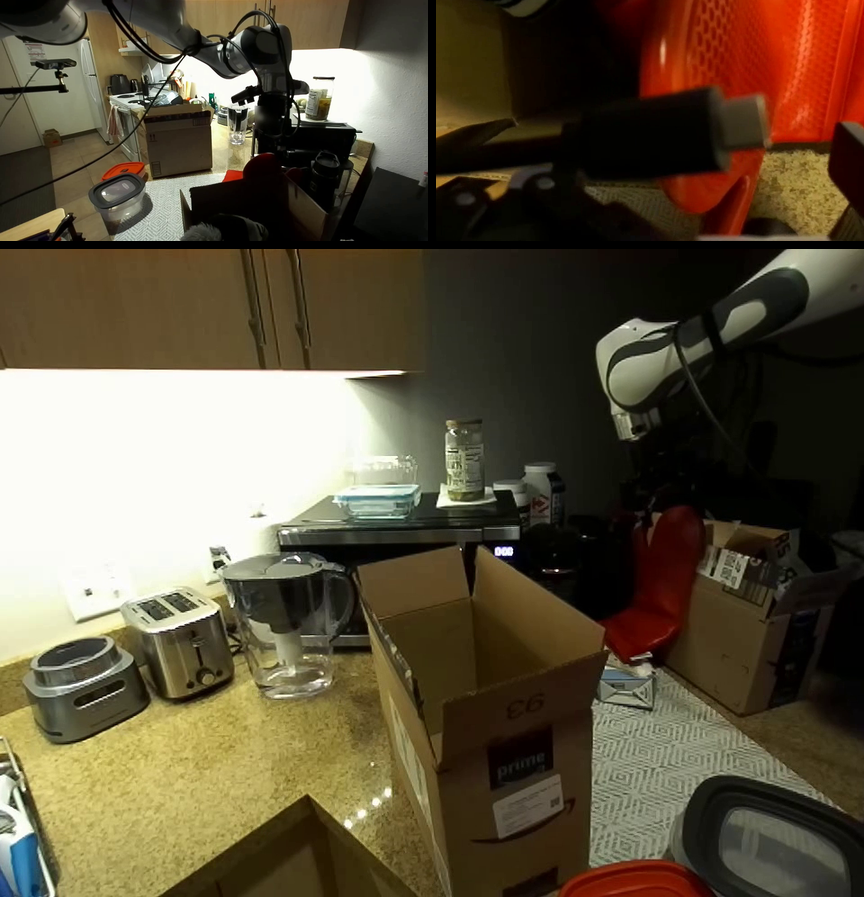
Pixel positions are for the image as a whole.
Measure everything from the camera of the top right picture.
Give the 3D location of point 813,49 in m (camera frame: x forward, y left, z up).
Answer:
(0.346, -0.122, 0.054)

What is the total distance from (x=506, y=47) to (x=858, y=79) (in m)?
0.259

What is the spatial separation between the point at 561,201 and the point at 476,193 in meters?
0.021

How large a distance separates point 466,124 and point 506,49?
5.7 cm

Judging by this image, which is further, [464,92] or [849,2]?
[849,2]

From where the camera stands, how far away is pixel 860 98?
0.354 meters

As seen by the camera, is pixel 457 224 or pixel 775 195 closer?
pixel 457 224

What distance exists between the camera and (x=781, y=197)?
0.481 metres

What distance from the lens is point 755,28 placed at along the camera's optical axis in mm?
223

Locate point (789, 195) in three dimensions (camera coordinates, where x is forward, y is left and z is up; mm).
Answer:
(478, -141, -76)

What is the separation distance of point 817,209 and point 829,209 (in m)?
0.011

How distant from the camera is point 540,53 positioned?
33.2cm

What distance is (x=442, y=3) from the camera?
27.6 centimetres

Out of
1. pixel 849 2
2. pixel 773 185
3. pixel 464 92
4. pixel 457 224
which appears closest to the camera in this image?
pixel 457 224

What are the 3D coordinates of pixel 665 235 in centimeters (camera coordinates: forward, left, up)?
(9.1, -0.3, -2.2)

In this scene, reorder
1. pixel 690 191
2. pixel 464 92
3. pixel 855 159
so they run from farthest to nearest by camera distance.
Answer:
1. pixel 464 92
2. pixel 690 191
3. pixel 855 159

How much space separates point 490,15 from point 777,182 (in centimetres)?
32.6

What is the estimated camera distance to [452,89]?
28.7cm

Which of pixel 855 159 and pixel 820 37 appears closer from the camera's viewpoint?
pixel 855 159

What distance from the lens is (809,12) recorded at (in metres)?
0.336

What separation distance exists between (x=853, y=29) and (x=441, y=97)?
29.3 cm

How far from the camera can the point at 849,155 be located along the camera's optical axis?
0.150 meters

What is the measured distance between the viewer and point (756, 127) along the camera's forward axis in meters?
0.110
